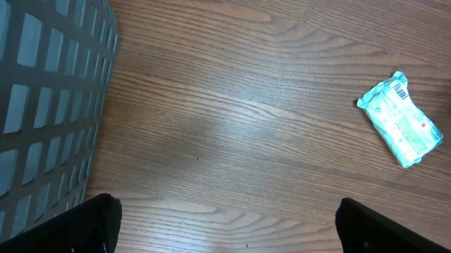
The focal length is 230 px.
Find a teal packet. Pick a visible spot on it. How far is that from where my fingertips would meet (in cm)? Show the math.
Where the fingertips would meet: at (224, 208), depth ≈ 9.5 cm
Teal packet: at (409, 132), depth ≈ 33.3 cm
Ahead = object depth - fingertip depth = 33.3 - 9.5 = 23.8 cm
Right of the fingertips ≈ 27.0 cm
Down from the fingertips ≈ -2.6 cm
Distance = √(ahead² + right² + down²) = √(23.8² + 27.0² + (-2.6)²) = 36.1 cm
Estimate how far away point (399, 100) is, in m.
0.334
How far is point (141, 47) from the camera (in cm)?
30.3
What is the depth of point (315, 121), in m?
0.339
